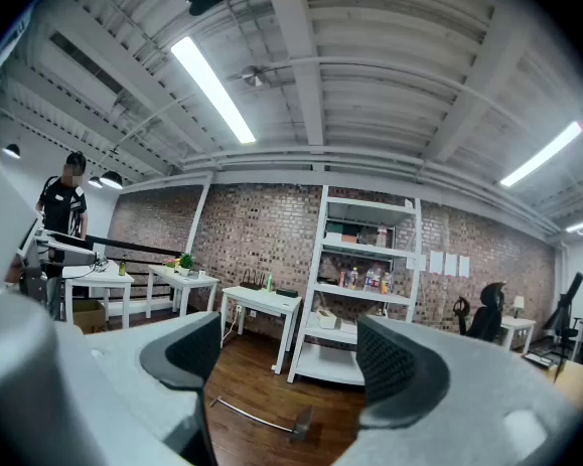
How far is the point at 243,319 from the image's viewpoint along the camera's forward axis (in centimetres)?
201.3

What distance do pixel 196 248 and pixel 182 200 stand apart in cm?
115.6

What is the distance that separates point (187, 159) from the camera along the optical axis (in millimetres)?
2297

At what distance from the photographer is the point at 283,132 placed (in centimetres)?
192.7

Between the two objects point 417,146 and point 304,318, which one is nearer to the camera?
point 304,318

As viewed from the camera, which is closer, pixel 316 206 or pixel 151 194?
pixel 316 206

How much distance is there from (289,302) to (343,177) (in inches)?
72.13

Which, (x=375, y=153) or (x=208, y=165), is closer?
(x=375, y=153)

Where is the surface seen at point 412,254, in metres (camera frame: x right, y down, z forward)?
(1.124, 0.186, 1.195)

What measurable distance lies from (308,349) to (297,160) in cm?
253.8

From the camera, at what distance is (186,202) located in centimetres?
274.1

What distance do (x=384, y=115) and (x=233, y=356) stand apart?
331.7 centimetres

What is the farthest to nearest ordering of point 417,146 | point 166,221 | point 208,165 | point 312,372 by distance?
point 166,221
point 208,165
point 417,146
point 312,372

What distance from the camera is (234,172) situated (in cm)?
253.1

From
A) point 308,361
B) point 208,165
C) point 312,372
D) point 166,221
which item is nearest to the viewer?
point 312,372

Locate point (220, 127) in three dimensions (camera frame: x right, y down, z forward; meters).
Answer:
(-1.058, -1.588, 1.916)

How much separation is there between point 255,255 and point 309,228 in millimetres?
887

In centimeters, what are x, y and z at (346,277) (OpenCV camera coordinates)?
(54.3, 43.1, 140.9)

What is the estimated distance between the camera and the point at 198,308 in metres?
2.237

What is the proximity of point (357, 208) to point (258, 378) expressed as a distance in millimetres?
2018

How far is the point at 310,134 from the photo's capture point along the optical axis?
1.628m

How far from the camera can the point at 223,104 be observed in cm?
108.1

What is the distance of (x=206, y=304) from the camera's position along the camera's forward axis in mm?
2221
